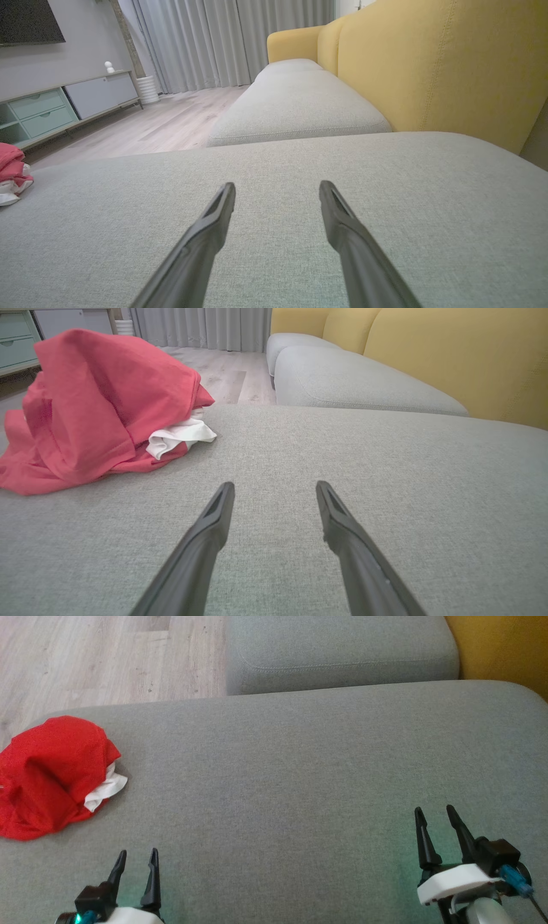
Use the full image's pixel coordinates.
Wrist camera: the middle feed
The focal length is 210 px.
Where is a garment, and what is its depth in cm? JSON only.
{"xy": [99, 402], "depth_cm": 18.0}
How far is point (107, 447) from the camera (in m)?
0.184
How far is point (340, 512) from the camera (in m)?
0.082
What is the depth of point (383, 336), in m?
1.256
